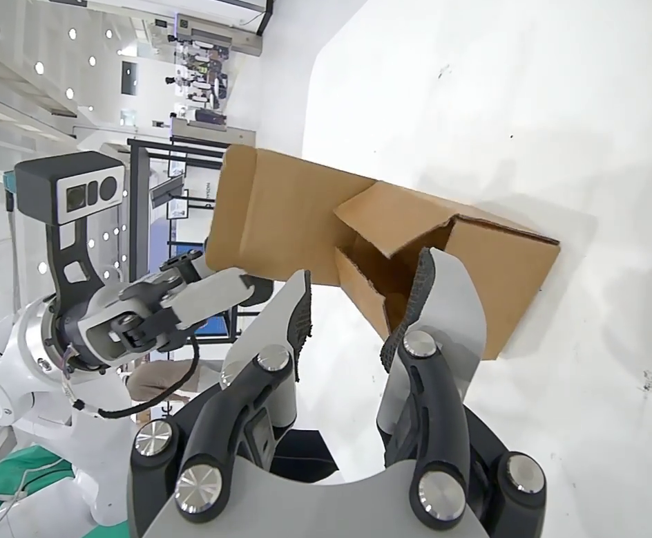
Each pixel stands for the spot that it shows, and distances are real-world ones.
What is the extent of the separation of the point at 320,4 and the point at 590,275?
2899 mm

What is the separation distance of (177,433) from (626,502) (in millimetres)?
204

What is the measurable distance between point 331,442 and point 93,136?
6.11 m

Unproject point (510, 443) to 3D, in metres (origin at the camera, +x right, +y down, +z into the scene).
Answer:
(0.118, 0.113, 0.207)

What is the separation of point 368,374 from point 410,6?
1.296 feet

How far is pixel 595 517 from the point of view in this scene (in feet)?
0.51

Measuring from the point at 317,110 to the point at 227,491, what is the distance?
1.950 ft

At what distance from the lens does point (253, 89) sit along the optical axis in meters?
4.16

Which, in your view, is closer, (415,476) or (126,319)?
(415,476)

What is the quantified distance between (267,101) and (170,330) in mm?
3935

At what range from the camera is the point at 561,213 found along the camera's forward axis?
18.1 cm

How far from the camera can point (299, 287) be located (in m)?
0.12

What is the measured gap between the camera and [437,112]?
11.23 inches

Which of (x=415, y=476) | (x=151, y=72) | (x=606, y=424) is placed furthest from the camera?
(x=151, y=72)

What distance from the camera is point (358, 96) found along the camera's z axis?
1.403ft

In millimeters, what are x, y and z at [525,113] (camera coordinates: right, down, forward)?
(127, -99, 204)

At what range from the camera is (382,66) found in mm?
374

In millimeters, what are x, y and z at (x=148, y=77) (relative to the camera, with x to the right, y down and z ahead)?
(-2602, -2766, 4762)

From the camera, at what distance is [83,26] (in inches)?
169.78

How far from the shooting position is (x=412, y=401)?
0.252 ft

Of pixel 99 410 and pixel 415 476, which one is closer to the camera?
pixel 415 476

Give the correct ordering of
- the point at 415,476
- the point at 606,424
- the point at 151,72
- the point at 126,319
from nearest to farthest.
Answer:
the point at 415,476, the point at 606,424, the point at 126,319, the point at 151,72
